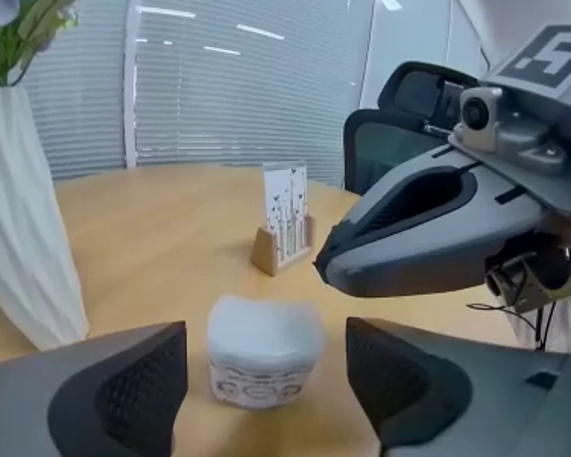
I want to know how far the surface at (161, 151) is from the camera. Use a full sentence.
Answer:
In this image, the depth of the surface at (161, 151) is roughly 71.7 cm.
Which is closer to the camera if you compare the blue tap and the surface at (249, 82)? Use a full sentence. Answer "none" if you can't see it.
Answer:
none
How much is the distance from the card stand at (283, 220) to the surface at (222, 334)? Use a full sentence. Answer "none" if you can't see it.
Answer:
The straight-line distance between the card stand at (283, 220) and the surface at (222, 334) is 19.9 cm.
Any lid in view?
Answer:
Yes
